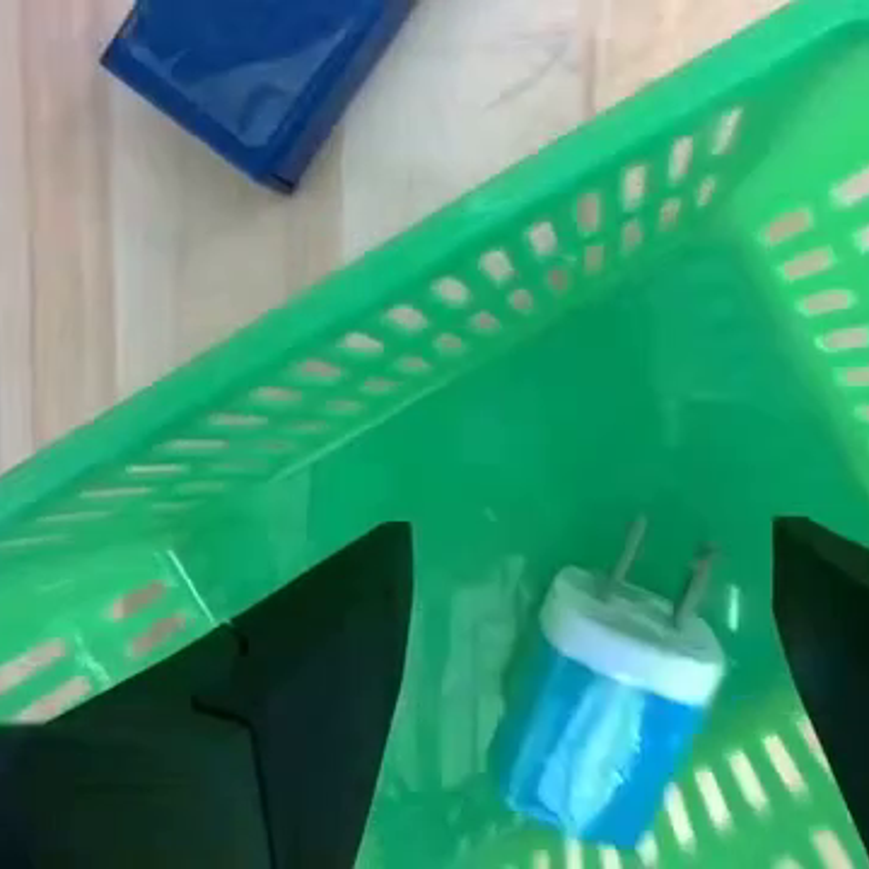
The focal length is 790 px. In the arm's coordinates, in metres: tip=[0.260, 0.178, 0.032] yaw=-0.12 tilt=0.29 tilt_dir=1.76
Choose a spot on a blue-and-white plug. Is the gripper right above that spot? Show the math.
Blue-and-white plug: at (611, 701)
Where the gripper would land: (610, 498)
Error right in the picture ~ 0.001 m
Error up in the picture ~ -0.030 m
Picture right, in the arm's axes = (cos(yaw), sin(yaw)) = (cos(-0.12), sin(-0.12)) = (0.993, -0.120)
Picture up, in the arm's axes = (-sin(yaw), cos(yaw)) = (0.120, 0.993)
Move = error right * picture right + error up * picture up = 0.001 * (0.993, -0.120) + (-0.030) * (0.120, 0.993) = (-0.003, -0.030) m
Target = tip + move = (0.260, 0.178) + (-0.003, -0.030) = (0.257, 0.148) m
Distance to move = sqrt((-0.003)**2 + (-0.030)**2) = 0.030 m
Lined up (within 0.02 m)? 0.030 >= 0.02, so no
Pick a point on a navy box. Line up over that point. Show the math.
Navy box: at (249, 73)
Where the gripper would land: (610, 498)
Error right in the picture ~ -0.064 m
Error up in the picture ~ 0.079 m
Picture right, in the arm's axes = (cos(yaw), sin(yaw)) = (cos(-0.12), sin(-0.12)) = (0.993, -0.120)
Picture up, in the arm's axes = (-sin(yaw), cos(yaw)) = (0.120, 0.993)
Move = error right * picture right + error up * picture up = -0.064 * (0.993, -0.120) + 0.079 * (0.120, 0.993) = (-0.054, 0.086) m
Target = tip + move = (0.260, 0.178) + (-0.054, 0.086) = (0.206, 0.264) m
Distance to move = sqrt((-0.054)**2 + 0.086**2) = 0.102 m
Lined up to begin with (within 0.02 m)? 0.102 >= 0.02, so no
